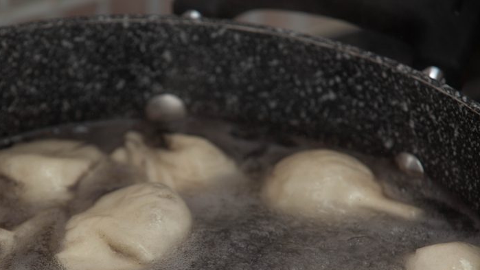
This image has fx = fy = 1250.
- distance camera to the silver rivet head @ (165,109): 57.8 cm
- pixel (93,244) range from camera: 48.1 cm
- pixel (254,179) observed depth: 53.1 cm
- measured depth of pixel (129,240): 48.1 cm
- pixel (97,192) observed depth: 52.1 cm
